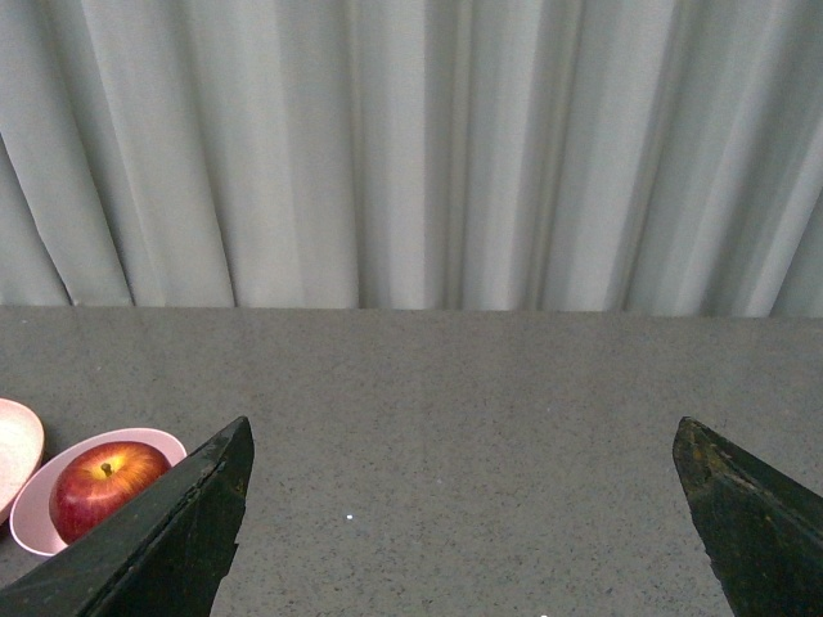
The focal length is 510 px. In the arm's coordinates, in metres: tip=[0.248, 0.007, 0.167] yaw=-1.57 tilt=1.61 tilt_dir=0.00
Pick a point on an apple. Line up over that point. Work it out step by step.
Apple: at (112, 472)
Going straight down, the gripper lands: below the picture
Offset right in the picture: about -0.219 m
Offset up in the picture: about 0.181 m
Picture right, in the arm's axes = (cos(yaw), sin(yaw)) = (cos(-1.57), sin(-1.57)) = (0.001, -1.000)
Picture up, in the arm's axes = (-sin(yaw), cos(yaw)) = (1.000, 0.001)
Move = offset right * picture right + offset up * picture up = -0.219 * (0.001, -1.000) + 0.181 * (1.000, 0.001) = (0.181, 0.219) m
Goal = tip + move = (0.248, 0.007) + (0.181, 0.219) = (0.429, 0.226) m
Length of the move = sqrt(0.181^2 + 0.219^2) = 0.284 m
Lined up already (within 0.02 m)? 0.284 >= 0.02, so no
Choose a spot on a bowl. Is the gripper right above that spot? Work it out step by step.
Bowl: at (32, 527)
Going straight down, the gripper lands: below the picture
Offset right in the picture: about -0.297 m
Offset up in the picture: about 0.184 m
Picture right, in the arm's axes = (cos(yaw), sin(yaw)) = (cos(-1.57), sin(-1.57)) = (0.001, -1.000)
Picture up, in the arm's axes = (-sin(yaw), cos(yaw)) = (1.000, 0.001)
Move = offset right * picture right + offset up * picture up = -0.297 * (0.001, -1.000) + 0.184 * (1.000, 0.001) = (0.184, 0.297) m
Goal = tip + move = (0.248, 0.007) + (0.184, 0.297) = (0.432, 0.304) m
Length of the move = sqrt(0.184^2 + 0.297^2) = 0.349 m
Lined up (within 0.02 m)? 0.349 >= 0.02, so no
